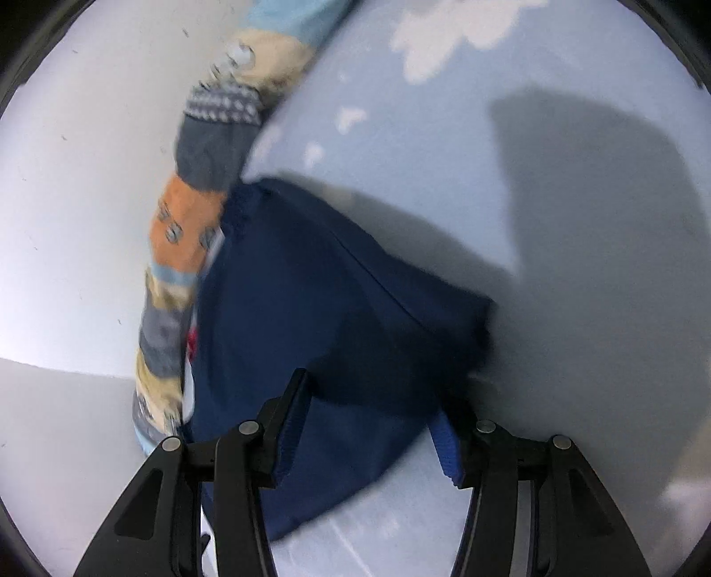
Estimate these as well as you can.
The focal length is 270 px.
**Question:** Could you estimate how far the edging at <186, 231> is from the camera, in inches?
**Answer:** 14.8 inches

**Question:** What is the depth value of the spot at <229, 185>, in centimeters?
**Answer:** 36.1 centimeters

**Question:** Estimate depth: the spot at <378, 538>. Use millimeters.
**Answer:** 86 millimeters

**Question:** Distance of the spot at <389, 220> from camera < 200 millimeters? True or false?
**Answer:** true

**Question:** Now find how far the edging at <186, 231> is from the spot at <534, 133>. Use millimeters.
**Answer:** 471 millimeters

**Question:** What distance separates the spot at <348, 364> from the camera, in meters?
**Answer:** 0.117 meters

